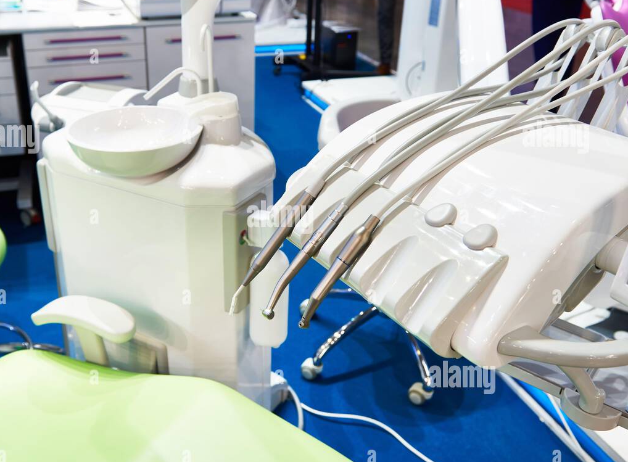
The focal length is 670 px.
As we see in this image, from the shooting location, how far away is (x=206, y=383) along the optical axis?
132 cm

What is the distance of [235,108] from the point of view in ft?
4.96

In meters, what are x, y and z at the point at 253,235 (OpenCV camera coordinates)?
(-0.13, 0.01, 1.46)

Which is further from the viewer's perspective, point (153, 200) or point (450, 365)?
point (450, 365)

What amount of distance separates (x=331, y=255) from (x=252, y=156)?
68cm

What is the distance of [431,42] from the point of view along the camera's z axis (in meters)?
3.73

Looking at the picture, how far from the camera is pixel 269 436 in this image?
120 centimetres

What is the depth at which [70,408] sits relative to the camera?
127 cm

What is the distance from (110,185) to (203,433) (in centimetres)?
59

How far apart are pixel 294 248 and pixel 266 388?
0.99m

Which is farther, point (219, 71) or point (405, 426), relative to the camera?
point (219, 71)

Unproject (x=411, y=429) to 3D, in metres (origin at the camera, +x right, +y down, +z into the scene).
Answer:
(0.29, 0.60, 2.02)

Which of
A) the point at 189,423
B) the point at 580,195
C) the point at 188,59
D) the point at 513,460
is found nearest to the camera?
the point at 580,195

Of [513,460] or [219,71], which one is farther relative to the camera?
[219,71]

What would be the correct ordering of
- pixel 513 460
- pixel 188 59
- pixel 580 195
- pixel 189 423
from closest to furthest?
pixel 580 195, pixel 189 423, pixel 188 59, pixel 513 460

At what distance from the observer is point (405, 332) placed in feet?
8.18

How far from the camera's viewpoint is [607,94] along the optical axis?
1070 millimetres

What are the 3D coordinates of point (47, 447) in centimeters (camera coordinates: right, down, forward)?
(-47, 39, 116)

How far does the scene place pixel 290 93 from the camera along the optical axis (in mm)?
5100

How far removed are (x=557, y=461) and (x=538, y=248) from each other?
4.81 feet

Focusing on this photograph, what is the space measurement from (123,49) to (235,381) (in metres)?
2.05

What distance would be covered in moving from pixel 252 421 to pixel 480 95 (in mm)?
695

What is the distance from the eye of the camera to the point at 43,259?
2.83 m
